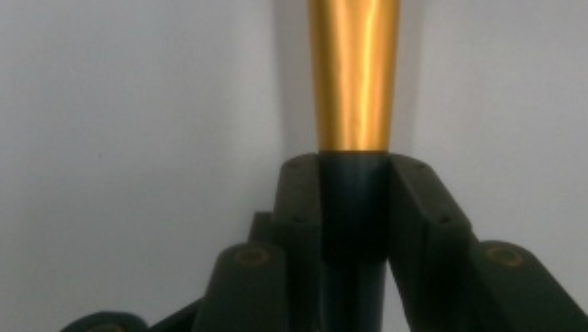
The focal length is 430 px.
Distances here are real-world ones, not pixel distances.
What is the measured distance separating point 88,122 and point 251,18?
2.07 inches

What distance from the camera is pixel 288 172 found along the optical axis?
8.8 centimetres

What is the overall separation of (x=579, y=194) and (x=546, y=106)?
0.096 feet

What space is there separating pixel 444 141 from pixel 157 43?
0.086 m

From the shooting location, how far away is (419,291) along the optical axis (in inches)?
2.83

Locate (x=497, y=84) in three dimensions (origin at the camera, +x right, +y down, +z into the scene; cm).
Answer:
(6.1, -2.5, 12.5)

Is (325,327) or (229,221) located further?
(229,221)

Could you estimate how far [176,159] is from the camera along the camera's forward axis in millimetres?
118

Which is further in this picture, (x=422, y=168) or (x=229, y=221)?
(x=229, y=221)

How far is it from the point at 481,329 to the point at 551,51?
0.335 ft

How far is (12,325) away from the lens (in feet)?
0.379

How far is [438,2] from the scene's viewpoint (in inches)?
4.87

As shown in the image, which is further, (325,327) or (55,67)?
(55,67)

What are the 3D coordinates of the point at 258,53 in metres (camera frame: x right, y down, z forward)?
(-0.010, -0.032, 0.120)

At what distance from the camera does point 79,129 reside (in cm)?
11.6

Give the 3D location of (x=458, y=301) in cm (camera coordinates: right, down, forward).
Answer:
(2.8, 2.3, 7.1)

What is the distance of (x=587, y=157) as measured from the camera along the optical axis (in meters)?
0.128

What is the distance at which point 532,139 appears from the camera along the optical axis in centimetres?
12.6

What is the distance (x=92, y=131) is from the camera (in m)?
0.116

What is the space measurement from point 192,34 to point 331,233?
0.225 feet
